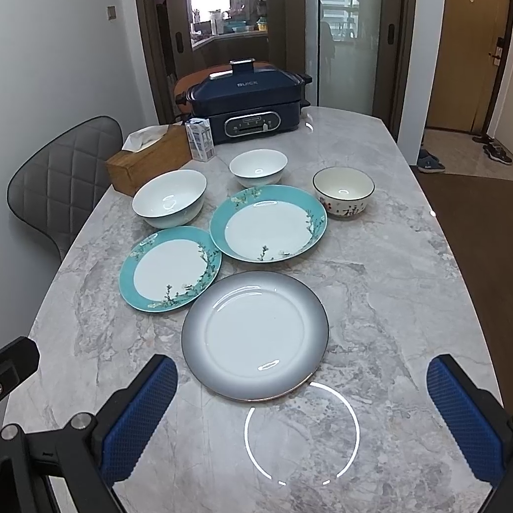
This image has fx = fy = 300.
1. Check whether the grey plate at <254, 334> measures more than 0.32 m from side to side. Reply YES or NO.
NO
